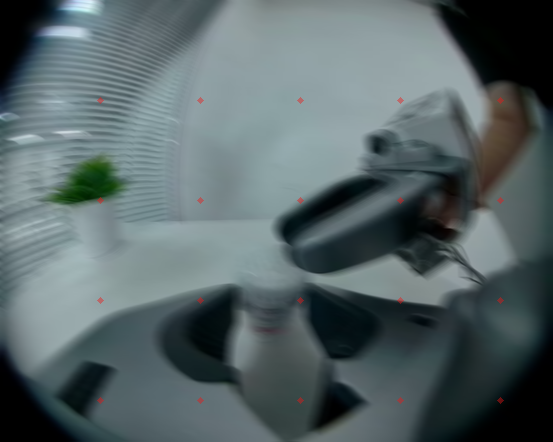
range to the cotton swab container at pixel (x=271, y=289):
7 cm
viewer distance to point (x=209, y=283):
15 cm
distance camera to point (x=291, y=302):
9 cm
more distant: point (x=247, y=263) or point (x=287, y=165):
point (x=287, y=165)
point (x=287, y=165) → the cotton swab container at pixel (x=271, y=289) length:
57 cm
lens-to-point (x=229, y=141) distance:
61 cm
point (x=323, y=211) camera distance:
11 cm
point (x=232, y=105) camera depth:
55 cm
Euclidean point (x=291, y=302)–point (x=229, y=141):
76 cm
